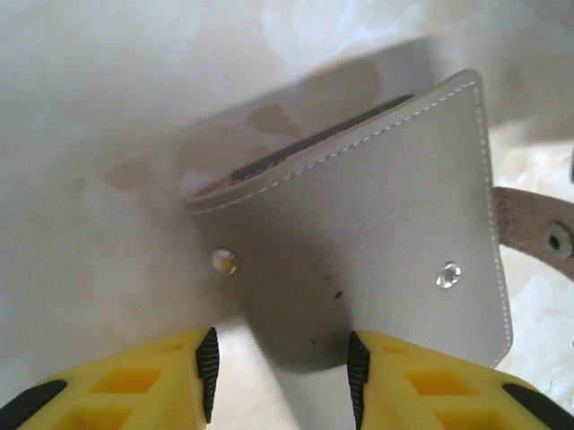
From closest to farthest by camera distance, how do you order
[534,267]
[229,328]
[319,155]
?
[319,155]
[229,328]
[534,267]

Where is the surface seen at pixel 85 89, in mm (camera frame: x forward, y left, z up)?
(74, 41, 27)

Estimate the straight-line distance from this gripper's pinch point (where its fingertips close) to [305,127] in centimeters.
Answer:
5.9

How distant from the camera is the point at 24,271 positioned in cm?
7.9

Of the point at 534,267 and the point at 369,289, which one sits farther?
the point at 534,267

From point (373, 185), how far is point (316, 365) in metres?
0.052

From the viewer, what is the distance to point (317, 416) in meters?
0.109

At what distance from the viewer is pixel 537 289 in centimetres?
14.9

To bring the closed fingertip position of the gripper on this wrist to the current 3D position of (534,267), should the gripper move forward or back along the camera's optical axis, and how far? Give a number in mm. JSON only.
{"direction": "forward", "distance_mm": 51}

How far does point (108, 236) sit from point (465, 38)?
0.114m

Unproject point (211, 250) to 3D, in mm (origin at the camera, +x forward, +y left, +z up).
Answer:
(84, 17, -8)

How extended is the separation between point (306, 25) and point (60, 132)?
0.062 m

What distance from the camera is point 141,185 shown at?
83 mm

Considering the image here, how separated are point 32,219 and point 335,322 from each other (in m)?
0.076

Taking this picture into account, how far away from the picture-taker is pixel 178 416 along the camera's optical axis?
6.2 centimetres

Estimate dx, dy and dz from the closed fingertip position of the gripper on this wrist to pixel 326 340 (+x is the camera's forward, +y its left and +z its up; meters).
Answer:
(0.000, -0.011, 0.001)

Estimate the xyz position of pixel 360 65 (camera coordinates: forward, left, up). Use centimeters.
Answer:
(9.5, -2.2, 4.1)

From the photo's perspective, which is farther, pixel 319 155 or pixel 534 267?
pixel 534 267

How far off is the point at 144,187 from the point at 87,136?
0.016 metres

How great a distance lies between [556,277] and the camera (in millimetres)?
152

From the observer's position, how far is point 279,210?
79mm

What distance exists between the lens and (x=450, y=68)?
105 millimetres

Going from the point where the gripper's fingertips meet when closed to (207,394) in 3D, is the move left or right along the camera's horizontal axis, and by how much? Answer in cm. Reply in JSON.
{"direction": "left", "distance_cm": 1.8}

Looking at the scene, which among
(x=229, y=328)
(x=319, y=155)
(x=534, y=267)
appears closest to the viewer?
(x=319, y=155)

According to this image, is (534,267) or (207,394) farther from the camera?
(534,267)

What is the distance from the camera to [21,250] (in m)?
0.078
